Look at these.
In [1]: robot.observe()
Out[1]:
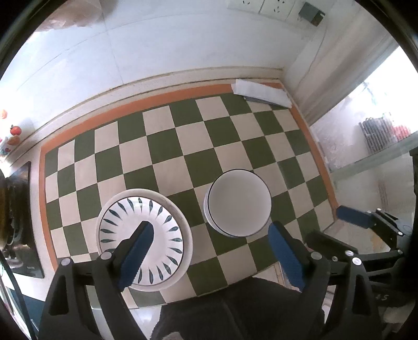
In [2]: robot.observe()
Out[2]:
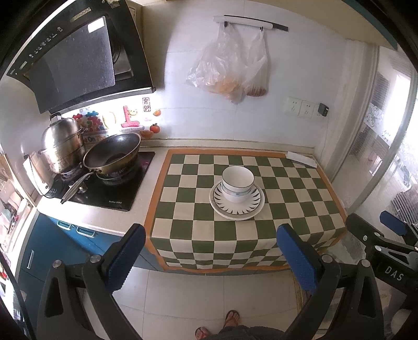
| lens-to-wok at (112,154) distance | 0.722 m |
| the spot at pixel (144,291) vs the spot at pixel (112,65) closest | the spot at pixel (112,65) |
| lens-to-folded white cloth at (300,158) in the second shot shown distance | 0.838 m |
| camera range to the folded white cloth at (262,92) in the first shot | 0.437 m |
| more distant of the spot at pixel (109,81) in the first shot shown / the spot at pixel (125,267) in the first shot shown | the spot at pixel (109,81) in the first shot shown |
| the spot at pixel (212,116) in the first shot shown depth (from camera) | 0.403 m |
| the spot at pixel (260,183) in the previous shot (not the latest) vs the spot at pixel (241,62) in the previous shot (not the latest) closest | the spot at pixel (260,183) in the previous shot (not the latest) |
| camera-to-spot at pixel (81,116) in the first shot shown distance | 0.345 m |
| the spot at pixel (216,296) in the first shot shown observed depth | 0.280 m |
